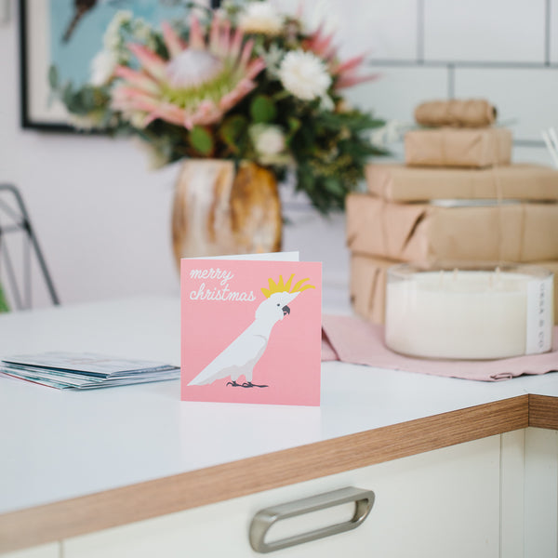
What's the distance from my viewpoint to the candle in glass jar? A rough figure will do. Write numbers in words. Four feet
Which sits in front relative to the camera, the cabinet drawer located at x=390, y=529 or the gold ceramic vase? The cabinet drawer
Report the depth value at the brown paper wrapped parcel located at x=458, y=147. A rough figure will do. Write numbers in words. Five feet
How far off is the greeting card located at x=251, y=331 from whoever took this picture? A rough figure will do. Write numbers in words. Four feet
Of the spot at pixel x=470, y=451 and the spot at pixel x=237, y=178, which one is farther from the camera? The spot at pixel x=237, y=178
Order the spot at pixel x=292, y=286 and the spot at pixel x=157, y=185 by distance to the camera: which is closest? The spot at pixel x=292, y=286
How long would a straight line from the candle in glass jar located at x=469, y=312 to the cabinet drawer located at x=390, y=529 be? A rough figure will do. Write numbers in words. One foot
